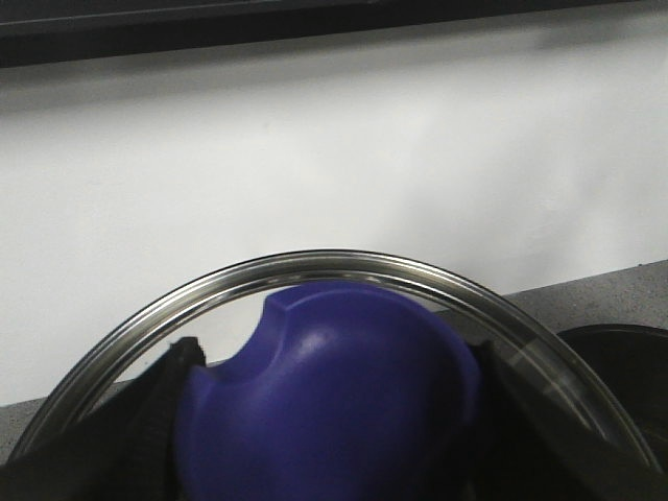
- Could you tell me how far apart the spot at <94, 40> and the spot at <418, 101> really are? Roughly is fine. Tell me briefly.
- From the spot at <94, 40> to the spot at <418, 101> it is 9 inches.
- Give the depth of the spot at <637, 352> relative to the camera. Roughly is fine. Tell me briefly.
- Measured from the camera, the spot at <637, 352> is 12 inches away.
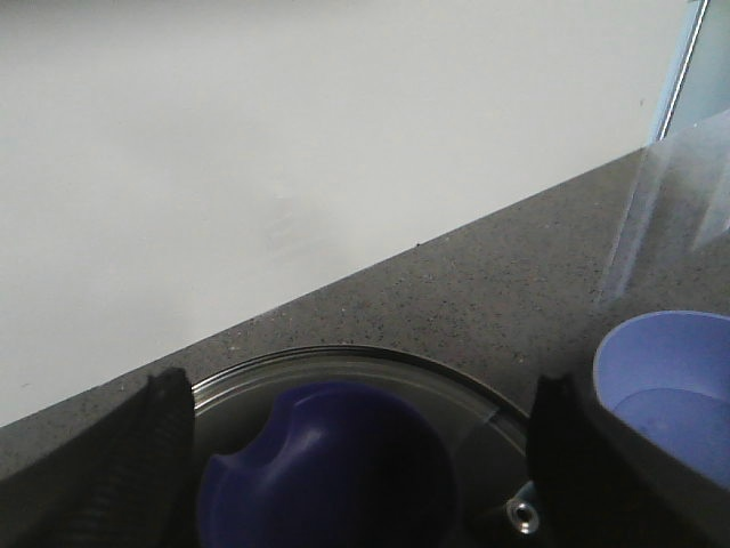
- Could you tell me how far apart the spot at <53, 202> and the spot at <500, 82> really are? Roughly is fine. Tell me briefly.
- From the spot at <53, 202> to the spot at <500, 82> it is 14 inches.
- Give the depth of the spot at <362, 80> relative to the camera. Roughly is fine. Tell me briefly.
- Measured from the camera, the spot at <362, 80> is 16 inches away.
